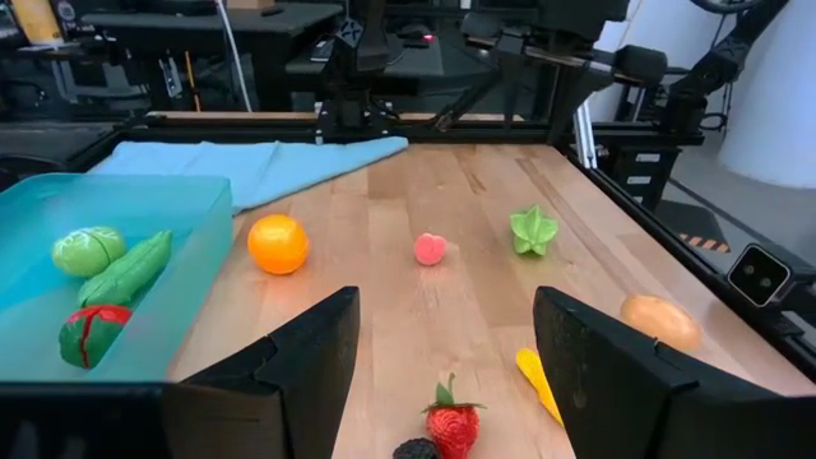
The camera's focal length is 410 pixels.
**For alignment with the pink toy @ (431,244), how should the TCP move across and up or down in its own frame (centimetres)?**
0.8cm to the right; 9.3cm down

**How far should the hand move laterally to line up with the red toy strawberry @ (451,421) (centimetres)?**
1.3cm to the right

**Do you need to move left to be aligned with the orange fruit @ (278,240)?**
Yes

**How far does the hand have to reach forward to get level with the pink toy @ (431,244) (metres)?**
0.281m

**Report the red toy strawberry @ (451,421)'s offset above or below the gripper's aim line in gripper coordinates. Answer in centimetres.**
13.1cm down

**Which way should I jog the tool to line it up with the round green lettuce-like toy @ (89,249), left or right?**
Left

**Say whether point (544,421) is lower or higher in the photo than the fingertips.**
Lower

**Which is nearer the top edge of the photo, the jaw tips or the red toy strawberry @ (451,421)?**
The jaw tips

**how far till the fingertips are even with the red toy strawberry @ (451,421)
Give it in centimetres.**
9.3cm

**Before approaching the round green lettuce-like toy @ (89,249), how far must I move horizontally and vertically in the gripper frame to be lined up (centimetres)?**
28.6cm to the left; 7.6cm down

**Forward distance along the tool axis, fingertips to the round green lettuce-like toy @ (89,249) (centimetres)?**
22.6cm

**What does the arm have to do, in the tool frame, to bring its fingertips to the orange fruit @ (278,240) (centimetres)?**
13.1cm to the left; 7.7cm down; 25.0cm forward

